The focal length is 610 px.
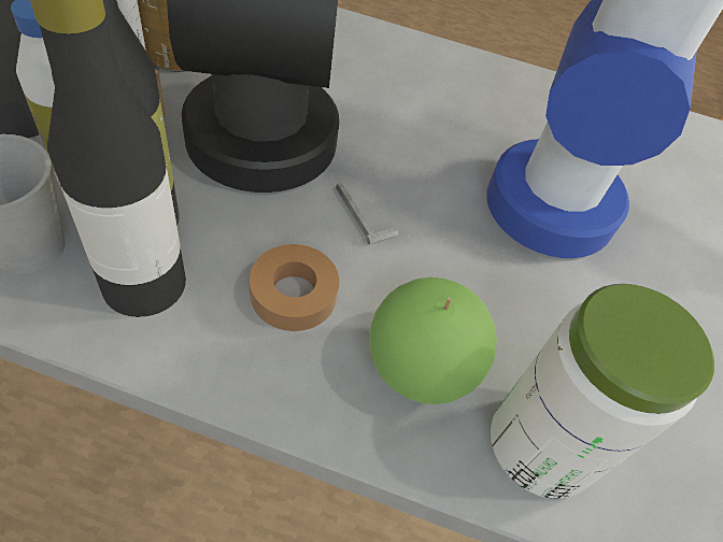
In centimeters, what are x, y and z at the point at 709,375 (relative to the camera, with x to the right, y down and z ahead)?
(16.4, 4.9, 29.1)

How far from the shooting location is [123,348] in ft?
1.370

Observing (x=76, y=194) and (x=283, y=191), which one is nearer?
(x=76, y=194)

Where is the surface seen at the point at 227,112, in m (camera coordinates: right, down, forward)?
(-0.108, -0.128, 0.492)

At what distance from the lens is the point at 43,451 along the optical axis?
4.185 ft

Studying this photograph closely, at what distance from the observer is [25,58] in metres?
0.402

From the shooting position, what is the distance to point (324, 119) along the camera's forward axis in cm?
53.1

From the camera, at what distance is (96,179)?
0.324 m

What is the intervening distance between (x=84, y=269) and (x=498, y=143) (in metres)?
0.387

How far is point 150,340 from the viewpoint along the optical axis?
42.4 cm

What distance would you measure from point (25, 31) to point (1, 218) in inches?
4.74

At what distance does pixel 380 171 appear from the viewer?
0.552 metres

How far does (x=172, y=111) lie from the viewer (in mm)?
565

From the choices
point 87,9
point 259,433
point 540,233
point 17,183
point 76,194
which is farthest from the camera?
point 540,233

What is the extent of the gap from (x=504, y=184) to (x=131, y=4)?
35.2 cm

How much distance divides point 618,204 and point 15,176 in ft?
1.532
